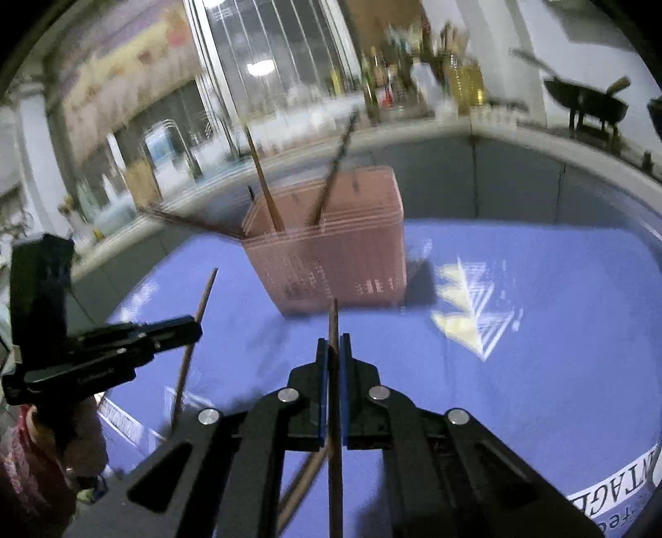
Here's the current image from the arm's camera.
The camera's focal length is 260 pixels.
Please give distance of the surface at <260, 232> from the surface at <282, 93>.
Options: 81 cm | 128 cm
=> 128 cm
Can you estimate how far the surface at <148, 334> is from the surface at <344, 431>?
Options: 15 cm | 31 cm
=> 15 cm
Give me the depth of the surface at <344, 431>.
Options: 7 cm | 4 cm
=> 7 cm
